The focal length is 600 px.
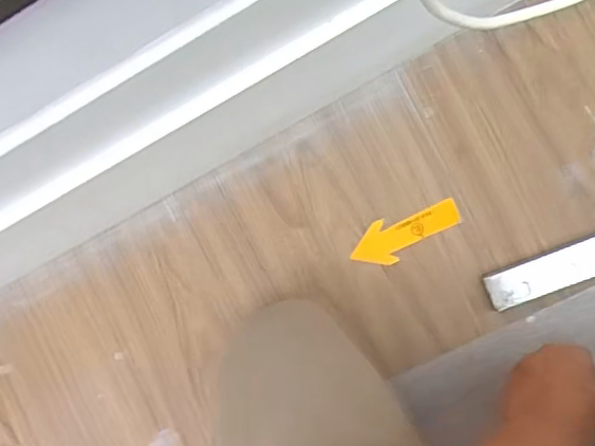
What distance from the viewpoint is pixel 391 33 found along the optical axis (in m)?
0.581

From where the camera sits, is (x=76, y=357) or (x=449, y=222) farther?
(x=76, y=357)

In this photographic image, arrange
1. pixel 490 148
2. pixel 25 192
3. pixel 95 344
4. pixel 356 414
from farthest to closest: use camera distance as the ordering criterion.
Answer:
pixel 95 344, pixel 490 148, pixel 25 192, pixel 356 414

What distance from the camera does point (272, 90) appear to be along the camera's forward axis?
0.631m

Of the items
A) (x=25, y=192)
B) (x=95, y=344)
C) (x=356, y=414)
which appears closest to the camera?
(x=356, y=414)

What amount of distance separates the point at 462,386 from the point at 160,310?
1.156 feet

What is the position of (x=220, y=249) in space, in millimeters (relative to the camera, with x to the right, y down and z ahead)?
(-88, 31, 701)

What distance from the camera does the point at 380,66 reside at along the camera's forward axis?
60.7 cm

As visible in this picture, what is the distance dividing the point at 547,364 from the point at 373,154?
28.0cm

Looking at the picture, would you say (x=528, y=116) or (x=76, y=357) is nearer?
(x=528, y=116)

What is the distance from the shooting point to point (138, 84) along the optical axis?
0.599m

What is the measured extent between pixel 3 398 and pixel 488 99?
0.674 meters

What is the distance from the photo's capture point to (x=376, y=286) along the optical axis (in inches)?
25.78

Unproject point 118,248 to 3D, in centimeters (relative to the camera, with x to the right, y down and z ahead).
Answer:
(-20.8, 3.0, 72.0)

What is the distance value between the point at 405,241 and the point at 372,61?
0.193 metres

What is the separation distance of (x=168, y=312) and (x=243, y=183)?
174mm

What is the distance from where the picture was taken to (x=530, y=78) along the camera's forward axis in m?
0.617

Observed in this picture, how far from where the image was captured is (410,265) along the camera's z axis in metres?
0.649

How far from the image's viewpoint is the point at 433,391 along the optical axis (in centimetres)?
63.7

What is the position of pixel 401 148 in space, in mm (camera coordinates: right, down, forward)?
(113, -81, 651)

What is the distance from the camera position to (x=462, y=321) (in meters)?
0.636

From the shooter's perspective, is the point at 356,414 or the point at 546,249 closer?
the point at 356,414

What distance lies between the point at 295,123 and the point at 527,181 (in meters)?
0.255
